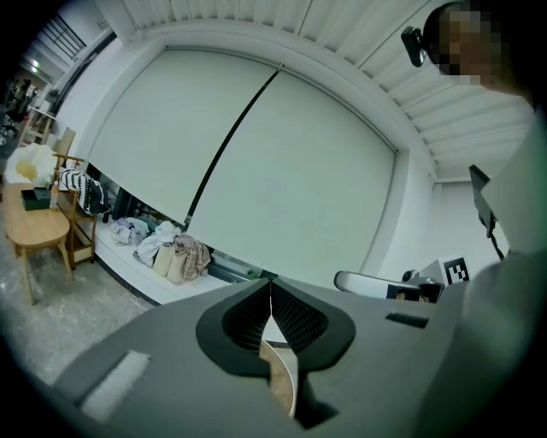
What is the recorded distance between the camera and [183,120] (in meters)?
0.84

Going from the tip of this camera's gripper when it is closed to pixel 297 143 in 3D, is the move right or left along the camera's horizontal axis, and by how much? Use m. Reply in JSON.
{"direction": "right", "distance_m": 0.213}

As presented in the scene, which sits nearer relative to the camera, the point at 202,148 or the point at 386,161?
the point at 202,148

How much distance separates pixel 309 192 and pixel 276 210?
0.34 metres

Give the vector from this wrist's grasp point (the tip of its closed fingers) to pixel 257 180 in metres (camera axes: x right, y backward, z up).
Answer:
(-0.124, -0.883, 0.353)

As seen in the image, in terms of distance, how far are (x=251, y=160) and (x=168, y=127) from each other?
2.757 feet

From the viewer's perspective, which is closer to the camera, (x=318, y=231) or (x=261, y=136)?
(x=261, y=136)

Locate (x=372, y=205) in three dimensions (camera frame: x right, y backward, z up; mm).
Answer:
(1104, -1225, 136)

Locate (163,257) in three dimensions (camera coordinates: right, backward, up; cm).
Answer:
(-73.8, -70.8, -26.6)

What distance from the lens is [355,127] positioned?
1132mm

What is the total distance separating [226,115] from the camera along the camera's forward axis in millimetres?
902

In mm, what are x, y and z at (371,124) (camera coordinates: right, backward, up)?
(1229, -1164, 1165)

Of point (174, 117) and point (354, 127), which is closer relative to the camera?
point (174, 117)

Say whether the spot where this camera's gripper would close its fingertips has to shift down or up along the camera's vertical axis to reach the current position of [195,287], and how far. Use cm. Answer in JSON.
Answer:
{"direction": "down", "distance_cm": 47.4}

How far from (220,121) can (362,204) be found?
1.56 metres

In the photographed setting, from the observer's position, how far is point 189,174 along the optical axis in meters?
0.89

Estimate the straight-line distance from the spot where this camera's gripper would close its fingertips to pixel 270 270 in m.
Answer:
1.03

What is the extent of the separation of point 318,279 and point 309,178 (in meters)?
0.95

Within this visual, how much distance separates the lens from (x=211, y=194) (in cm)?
93.9

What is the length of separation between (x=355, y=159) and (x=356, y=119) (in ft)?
1.84

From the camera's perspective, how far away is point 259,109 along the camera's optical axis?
0.95 metres

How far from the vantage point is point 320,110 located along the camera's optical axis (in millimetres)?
1045

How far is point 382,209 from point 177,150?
217.5 cm

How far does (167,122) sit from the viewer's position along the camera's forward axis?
808mm

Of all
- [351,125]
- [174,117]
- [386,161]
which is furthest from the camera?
[386,161]

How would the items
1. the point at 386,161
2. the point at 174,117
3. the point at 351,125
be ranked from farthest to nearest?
the point at 386,161
the point at 351,125
the point at 174,117

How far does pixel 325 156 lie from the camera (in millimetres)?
1080
